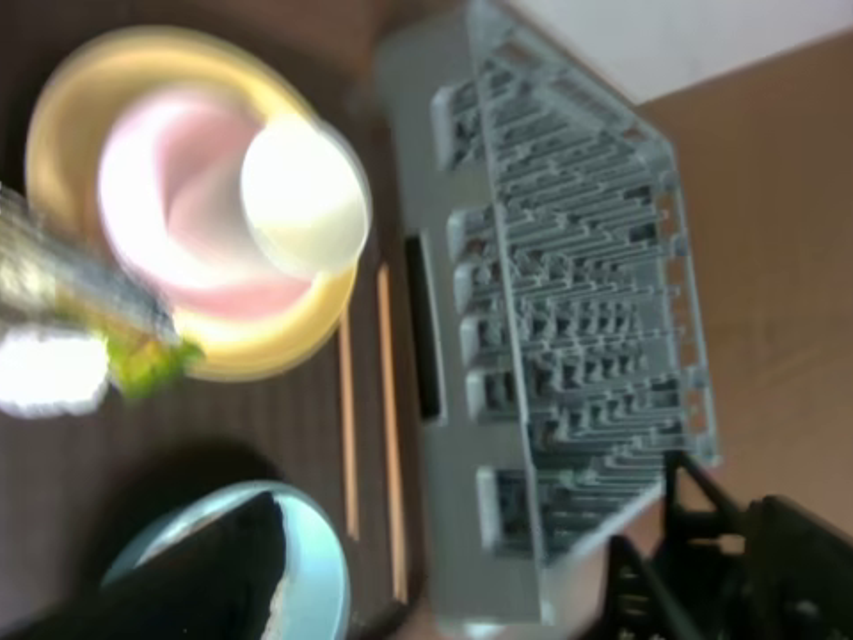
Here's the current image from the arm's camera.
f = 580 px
gripper to the yellow plate near (144, 59): go left or go right?
left
What do the fingertips have to move, sideways, up/down and forward/back, to reach the light blue bowl near (315, 601) (centimeters)?
11.2 cm to the left, 21.2 cm down, 14.9 cm forward
How far into the scene is the yellow plate near (144, 59), counting from the camera (centimeters)?
29.8 cm
To point directly at the yellow plate near (144, 59), which way does the arm need to shift in the wrist camera view, upward or downward?
up
